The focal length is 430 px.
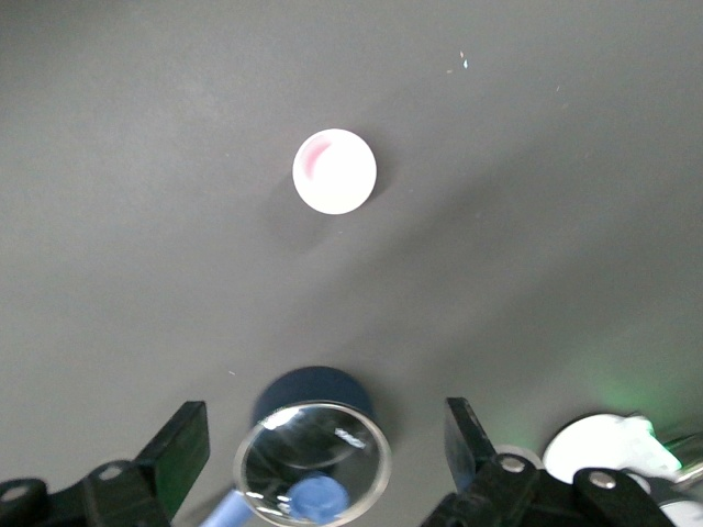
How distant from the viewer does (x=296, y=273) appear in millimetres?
496

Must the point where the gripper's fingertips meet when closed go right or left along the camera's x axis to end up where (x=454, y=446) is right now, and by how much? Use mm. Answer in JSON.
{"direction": "right", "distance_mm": 43}

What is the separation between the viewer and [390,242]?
499mm

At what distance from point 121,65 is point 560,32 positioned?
17.97 inches

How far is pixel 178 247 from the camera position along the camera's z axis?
47.0 cm

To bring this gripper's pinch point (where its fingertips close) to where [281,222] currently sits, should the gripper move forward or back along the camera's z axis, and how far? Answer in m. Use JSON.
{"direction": "forward", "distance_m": 0.313}

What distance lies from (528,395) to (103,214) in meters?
0.575

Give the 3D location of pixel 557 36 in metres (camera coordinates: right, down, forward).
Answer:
(0.219, -0.250, 0.456)

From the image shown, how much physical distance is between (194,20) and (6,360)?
0.429m

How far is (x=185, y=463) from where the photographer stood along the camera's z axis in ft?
0.430

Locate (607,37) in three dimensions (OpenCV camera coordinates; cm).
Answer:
(27.8, -25.3, 46.3)

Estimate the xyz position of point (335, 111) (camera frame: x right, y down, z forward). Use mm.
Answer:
(-21, -166, 450)

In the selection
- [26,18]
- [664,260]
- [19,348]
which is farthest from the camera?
[664,260]

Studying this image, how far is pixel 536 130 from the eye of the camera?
0.483 m

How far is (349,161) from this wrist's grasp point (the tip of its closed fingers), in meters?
0.292

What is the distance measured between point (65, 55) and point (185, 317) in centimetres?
28.8

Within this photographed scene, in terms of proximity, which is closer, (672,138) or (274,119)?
(274,119)

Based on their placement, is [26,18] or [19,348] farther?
[19,348]

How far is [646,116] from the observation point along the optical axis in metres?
0.494

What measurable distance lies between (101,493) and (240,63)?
422 millimetres

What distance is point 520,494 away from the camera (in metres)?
0.096

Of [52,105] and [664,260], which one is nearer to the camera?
[52,105]

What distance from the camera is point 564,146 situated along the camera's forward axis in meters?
0.491

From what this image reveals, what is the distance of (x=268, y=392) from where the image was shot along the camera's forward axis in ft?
1.686

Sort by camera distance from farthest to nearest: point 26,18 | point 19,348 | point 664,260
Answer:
point 664,260
point 19,348
point 26,18

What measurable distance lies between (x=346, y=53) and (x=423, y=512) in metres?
0.621

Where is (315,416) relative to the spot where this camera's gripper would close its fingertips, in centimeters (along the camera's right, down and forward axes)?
(-3.2, 9.8, 29.3)
